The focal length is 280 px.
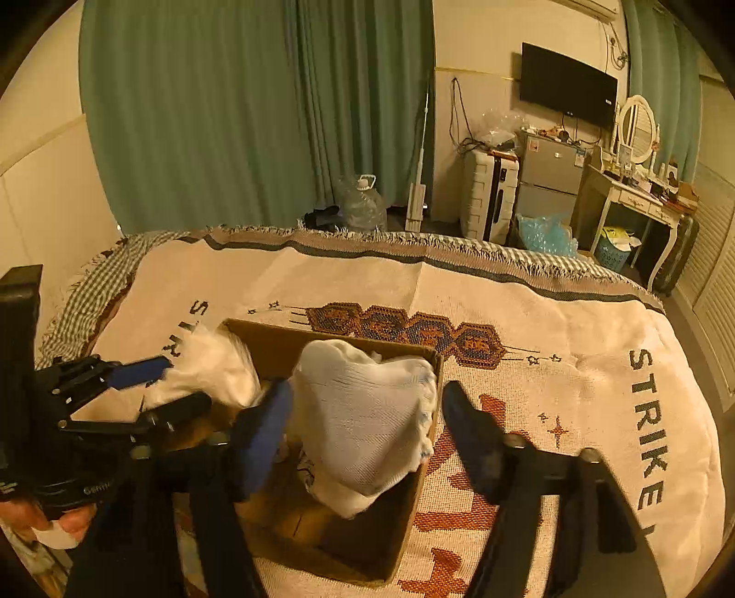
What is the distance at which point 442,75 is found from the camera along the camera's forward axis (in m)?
1.29

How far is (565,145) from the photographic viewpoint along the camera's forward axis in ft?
3.55

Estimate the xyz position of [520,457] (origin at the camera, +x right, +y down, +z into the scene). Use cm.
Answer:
(4.5, 4.3, 6.6)

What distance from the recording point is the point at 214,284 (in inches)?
18.11

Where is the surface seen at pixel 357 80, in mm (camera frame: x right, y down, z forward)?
(-62, -1536, 1454)

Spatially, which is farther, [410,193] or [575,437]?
[410,193]

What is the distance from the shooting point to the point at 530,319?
361 mm

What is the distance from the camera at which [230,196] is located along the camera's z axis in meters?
1.19

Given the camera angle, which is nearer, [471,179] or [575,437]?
[575,437]

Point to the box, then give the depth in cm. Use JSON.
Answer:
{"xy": [354, 539], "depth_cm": 19.6}

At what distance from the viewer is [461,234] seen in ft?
5.92

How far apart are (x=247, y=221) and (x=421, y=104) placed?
136.8 centimetres

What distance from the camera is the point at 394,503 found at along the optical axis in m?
0.22

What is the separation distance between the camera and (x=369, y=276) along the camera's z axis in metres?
0.44

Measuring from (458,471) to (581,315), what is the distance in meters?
0.31

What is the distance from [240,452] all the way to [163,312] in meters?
0.48

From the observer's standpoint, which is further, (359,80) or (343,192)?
(343,192)

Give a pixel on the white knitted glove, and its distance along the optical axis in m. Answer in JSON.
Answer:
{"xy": [363, 414], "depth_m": 0.103}

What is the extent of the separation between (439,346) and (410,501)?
222 millimetres
